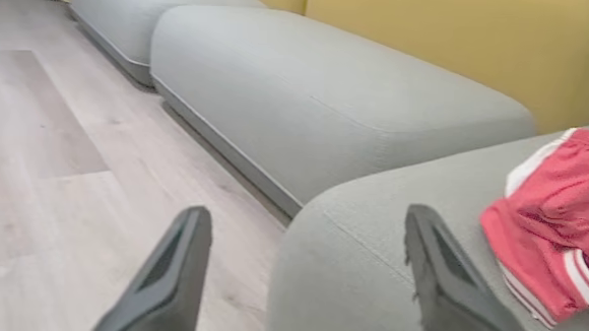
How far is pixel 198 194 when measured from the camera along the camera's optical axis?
1267 mm

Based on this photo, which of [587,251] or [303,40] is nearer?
[587,251]

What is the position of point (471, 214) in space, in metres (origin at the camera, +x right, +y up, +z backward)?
(0.206, -0.057, -0.570)

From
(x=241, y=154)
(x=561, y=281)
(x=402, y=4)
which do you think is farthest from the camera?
(x=402, y=4)

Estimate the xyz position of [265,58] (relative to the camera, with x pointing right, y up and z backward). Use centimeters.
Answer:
(-7.0, 26.1, -121.0)

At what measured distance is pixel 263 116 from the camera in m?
1.167

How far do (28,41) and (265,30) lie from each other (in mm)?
1466

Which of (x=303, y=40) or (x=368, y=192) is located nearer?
(x=368, y=192)

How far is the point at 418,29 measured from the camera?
1.498 metres

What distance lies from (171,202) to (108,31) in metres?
1.144

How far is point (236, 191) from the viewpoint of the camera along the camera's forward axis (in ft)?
4.289

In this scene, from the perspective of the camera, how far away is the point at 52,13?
2.861 m

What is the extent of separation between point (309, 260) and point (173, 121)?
1.184 meters

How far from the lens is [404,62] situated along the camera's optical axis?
1.262 m

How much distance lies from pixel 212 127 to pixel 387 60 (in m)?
0.507

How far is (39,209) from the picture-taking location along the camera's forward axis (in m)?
1.124

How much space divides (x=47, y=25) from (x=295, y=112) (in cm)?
207.1

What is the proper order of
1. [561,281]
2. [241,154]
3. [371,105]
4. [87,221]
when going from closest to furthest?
[561,281] < [371,105] < [87,221] < [241,154]

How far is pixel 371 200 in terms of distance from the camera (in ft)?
2.022

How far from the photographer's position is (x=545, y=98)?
1169mm

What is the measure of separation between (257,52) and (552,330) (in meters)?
0.978

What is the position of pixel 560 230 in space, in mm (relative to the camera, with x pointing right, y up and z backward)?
(246, -61, -448)

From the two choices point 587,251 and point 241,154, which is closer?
point 587,251
